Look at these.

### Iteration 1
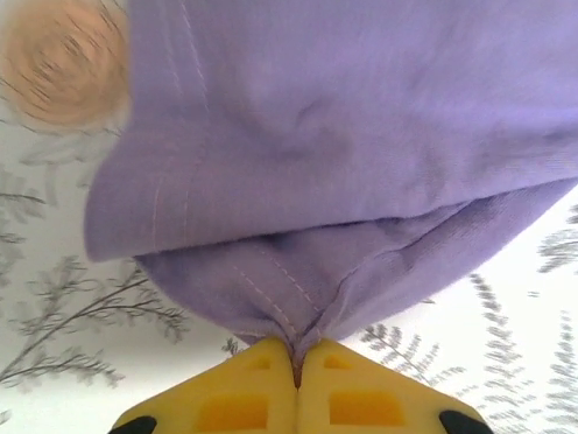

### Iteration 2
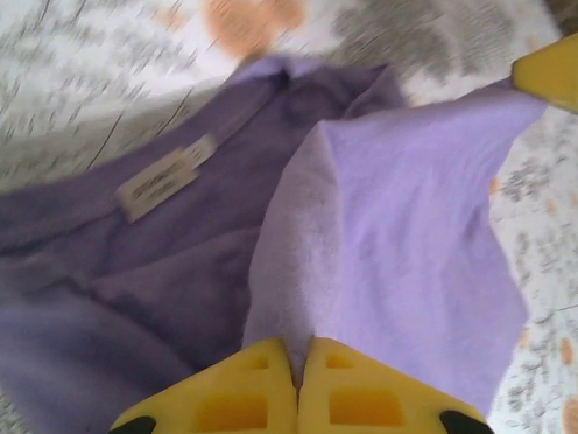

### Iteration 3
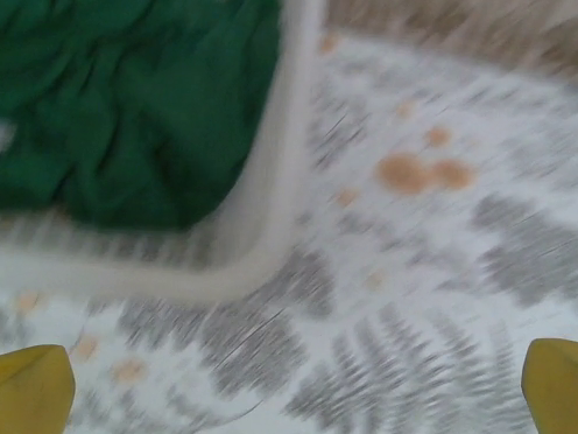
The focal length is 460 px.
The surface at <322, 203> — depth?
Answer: Approx. 32.9 centimeters
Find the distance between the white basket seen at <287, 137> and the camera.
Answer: Approx. 21.4 centimeters
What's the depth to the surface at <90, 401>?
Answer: Approx. 24.8 centimeters
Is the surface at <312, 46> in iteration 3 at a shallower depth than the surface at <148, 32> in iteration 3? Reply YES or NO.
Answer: YES
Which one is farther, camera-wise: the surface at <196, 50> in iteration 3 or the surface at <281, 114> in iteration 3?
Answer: The surface at <196, 50> in iteration 3
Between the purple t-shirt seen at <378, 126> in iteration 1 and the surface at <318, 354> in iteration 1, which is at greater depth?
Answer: The purple t-shirt seen at <378, 126> in iteration 1
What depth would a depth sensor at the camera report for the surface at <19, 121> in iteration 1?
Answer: Approx. 12.5 centimeters
